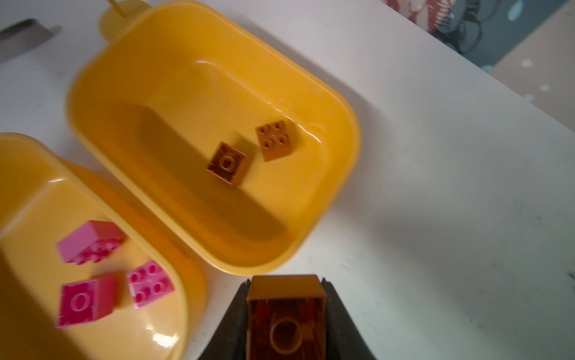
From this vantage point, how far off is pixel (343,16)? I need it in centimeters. about 28.1 centimeters
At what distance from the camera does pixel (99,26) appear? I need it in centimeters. about 27.7 centimeters
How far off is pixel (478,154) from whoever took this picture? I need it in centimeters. about 23.2 centimeters
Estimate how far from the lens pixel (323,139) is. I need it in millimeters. about 222 millimeters
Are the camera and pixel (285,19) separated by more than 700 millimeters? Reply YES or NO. NO
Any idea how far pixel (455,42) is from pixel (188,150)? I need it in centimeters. about 37.2 centimeters
